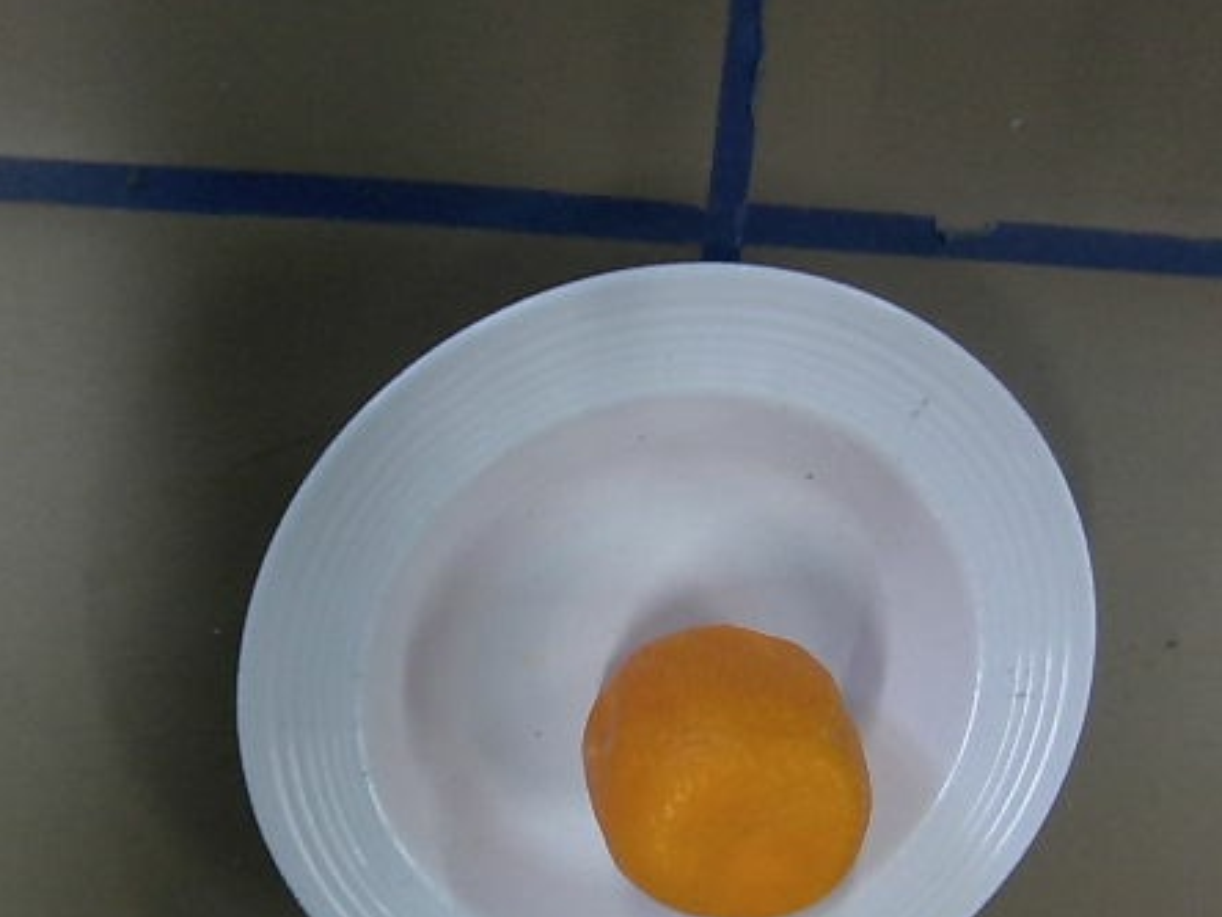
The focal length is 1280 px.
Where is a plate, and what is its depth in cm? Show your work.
Location: (648, 452)
Edges: (275, 860), (1058, 468)
Size in the image = √((1058 − 275)² + (860 − 468)²) = 876 px
Physical size ≈ 21.9 cm
Distance = focal length × physical size / size in the image = 1280 × 21.9 / 876 = 32.0 cm
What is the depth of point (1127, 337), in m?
0.339
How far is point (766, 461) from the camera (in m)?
0.321
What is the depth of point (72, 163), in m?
0.289
